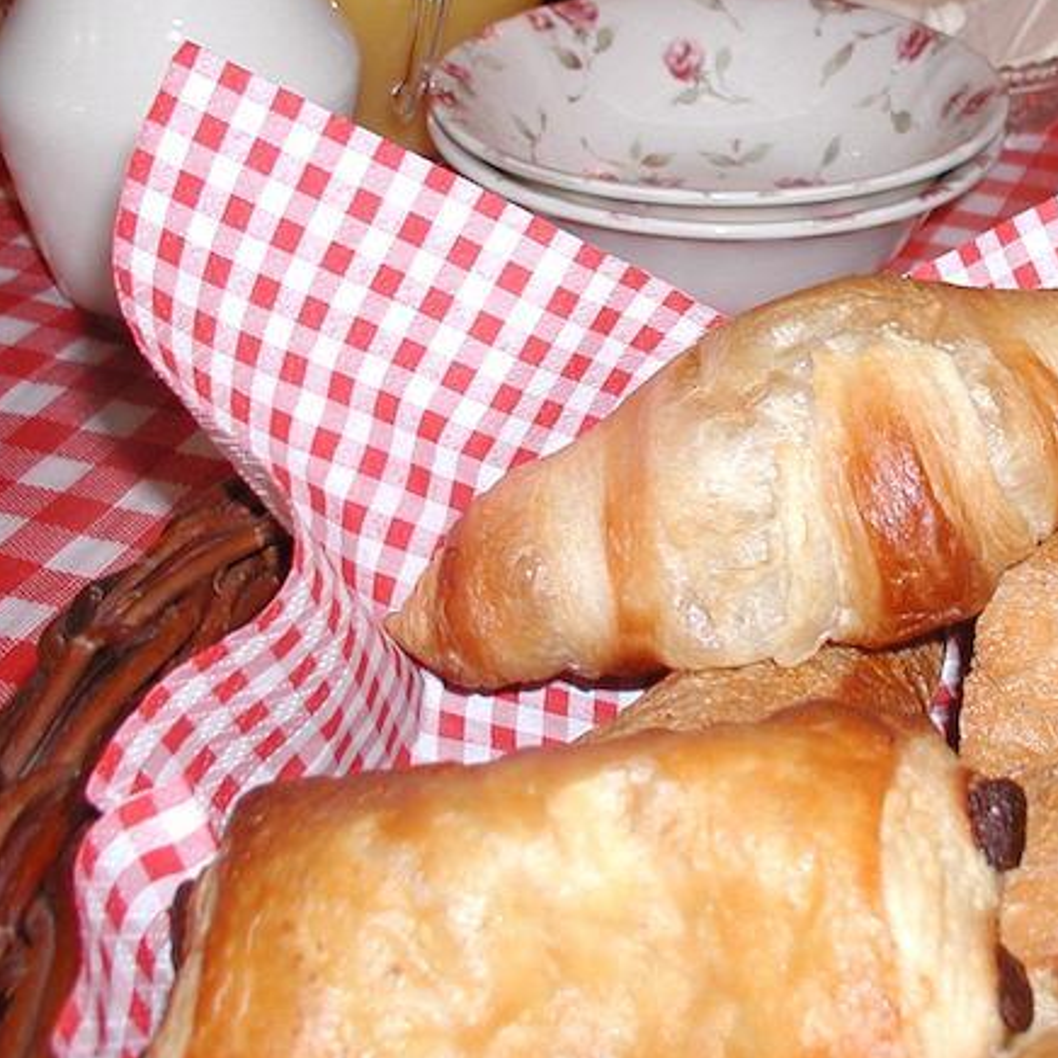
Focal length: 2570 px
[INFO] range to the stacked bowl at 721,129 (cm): 72.9
